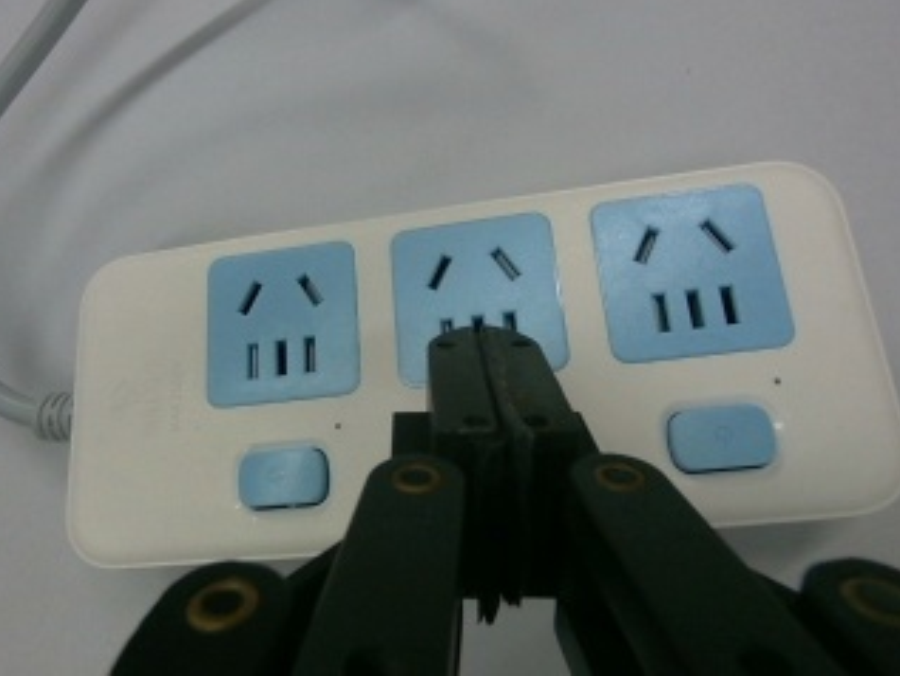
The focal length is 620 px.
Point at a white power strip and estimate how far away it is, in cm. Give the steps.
Position in the image: (677, 282)
Endpoints: (76, 393), (875, 335)
Apparent size = √((875 − 76)² + (393 − 335)²) = 801 px
Physical size ≈ 16.4 cm
Depth = focal length × physical size / apparent size = 620 × 16.4 / 801 = 12.7 cm
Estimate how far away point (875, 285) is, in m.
0.145
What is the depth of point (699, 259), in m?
0.122
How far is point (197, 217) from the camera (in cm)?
17.9
